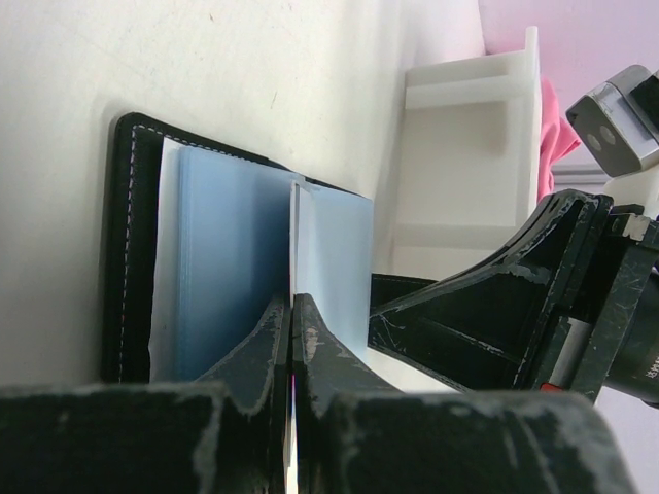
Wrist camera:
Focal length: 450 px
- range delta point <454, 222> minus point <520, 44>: -30.5 cm.
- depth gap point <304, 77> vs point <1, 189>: 10.2 cm.
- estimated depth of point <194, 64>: 12.7 cm.
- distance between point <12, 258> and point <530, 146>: 26.0 cm.
